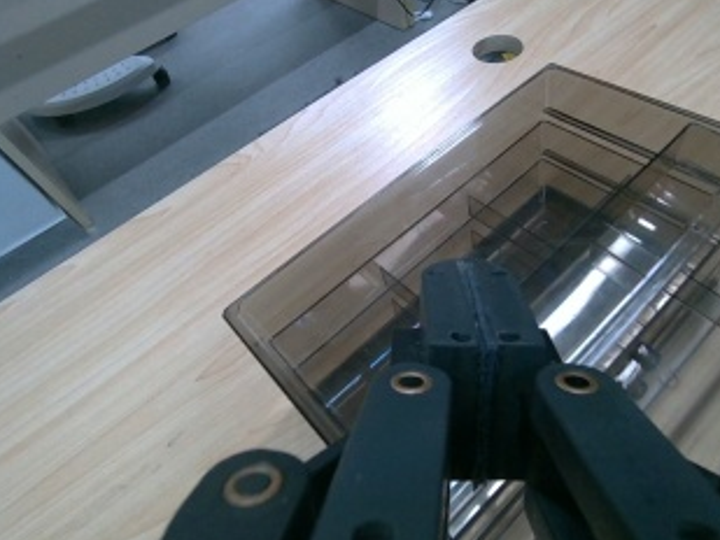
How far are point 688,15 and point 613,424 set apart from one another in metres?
0.54

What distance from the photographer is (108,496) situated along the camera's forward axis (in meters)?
0.30

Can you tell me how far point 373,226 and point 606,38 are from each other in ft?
1.16

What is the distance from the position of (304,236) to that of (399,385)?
0.32 metres

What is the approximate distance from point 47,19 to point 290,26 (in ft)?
2.71

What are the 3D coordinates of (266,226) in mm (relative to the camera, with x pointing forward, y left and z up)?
(401, 71, 33)

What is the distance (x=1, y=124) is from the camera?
1152 millimetres

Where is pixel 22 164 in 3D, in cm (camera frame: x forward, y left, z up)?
(120.1, 74.8, 23.6)

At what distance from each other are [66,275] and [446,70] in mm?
371

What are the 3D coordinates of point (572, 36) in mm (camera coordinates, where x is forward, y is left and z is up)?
(465, -203, 225)

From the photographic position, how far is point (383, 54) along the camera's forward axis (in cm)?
152.7

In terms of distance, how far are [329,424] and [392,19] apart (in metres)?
1.64

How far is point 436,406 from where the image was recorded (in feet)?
0.22

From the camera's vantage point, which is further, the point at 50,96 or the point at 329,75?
the point at 329,75

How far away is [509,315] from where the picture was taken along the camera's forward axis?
0.09 m

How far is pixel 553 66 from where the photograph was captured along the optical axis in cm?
28.4

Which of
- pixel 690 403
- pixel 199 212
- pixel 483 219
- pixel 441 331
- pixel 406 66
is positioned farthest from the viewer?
pixel 406 66

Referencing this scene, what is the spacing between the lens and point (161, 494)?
0.29 m

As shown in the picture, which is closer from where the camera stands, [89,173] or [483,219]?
[483,219]

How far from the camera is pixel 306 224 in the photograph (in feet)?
1.29

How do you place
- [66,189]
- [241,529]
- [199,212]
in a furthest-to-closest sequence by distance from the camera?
[66,189], [199,212], [241,529]

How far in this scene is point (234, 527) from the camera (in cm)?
5.1
